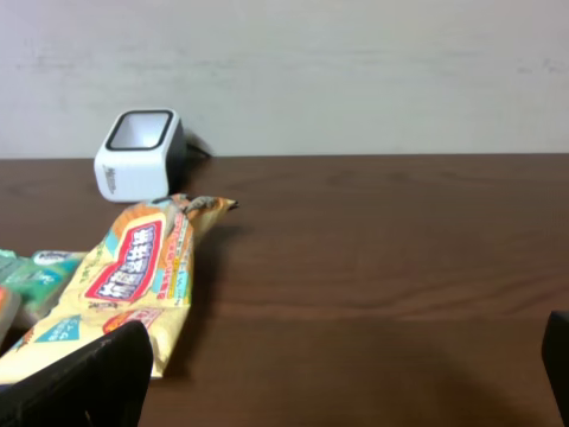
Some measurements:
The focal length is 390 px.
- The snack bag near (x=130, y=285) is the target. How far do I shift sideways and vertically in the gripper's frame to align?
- 16.8 cm left and 11.0 cm down
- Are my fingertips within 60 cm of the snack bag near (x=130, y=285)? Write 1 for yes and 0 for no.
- 1
